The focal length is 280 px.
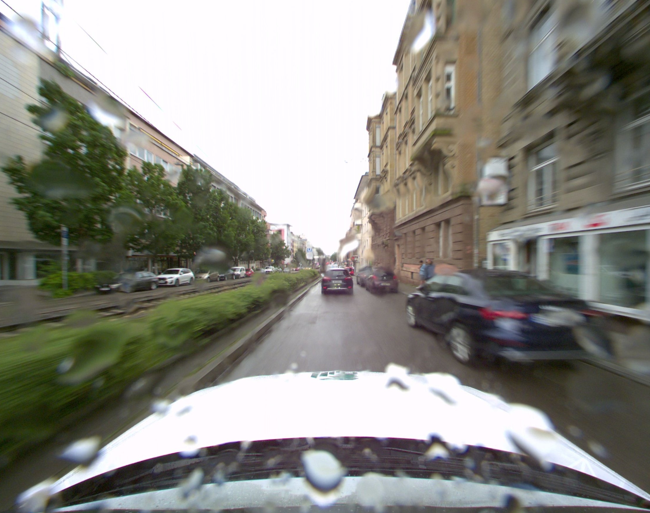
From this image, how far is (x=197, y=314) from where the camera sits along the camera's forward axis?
473 cm

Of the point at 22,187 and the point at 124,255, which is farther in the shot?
the point at 124,255

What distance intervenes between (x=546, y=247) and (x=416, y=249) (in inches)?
487

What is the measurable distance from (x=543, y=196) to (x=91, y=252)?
104ft

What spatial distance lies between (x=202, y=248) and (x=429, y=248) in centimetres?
2650

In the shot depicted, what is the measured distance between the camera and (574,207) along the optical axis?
6.69 metres

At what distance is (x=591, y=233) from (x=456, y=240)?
7.28m

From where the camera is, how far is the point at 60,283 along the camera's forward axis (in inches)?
673

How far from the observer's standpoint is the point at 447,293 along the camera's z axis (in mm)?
4976

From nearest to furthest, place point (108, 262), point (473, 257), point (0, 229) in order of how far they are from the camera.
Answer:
point (473, 257)
point (0, 229)
point (108, 262)

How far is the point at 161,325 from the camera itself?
385 centimetres

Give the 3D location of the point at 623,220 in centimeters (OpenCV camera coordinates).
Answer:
(554, -65, 518)

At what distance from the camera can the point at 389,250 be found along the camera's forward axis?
94.9 feet

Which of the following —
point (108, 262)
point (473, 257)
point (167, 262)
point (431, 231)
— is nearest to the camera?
point (473, 257)

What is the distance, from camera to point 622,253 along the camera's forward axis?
19.0 feet

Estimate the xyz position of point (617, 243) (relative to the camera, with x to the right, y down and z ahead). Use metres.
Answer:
(5.93, -0.25, 5.64)

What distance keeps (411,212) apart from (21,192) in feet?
78.8

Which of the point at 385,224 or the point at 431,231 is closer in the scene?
the point at 431,231

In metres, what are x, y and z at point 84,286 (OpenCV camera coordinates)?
(-15.38, 1.95, 18.45)

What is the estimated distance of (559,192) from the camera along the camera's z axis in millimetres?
7106

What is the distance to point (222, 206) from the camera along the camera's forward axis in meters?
42.1

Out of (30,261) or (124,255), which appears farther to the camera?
(124,255)

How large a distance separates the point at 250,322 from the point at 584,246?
305 inches
